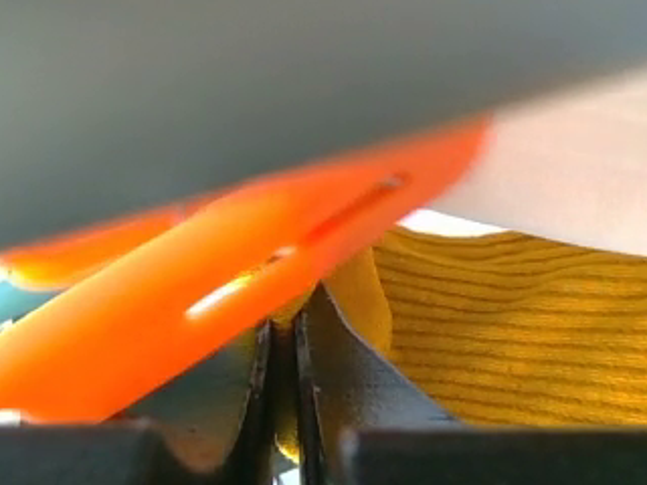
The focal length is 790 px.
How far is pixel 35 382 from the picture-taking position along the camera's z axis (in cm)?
8.6

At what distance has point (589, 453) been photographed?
37 millimetres

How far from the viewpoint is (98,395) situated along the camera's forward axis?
0.089m

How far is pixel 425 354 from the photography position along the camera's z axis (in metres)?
0.154

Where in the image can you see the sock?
(587, 328)

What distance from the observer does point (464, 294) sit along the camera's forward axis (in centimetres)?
15.7

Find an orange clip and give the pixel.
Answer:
(203, 277)

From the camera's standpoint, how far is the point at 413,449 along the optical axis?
3.7cm

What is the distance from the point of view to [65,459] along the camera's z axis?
3.6 centimetres

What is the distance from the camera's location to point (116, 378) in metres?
0.090
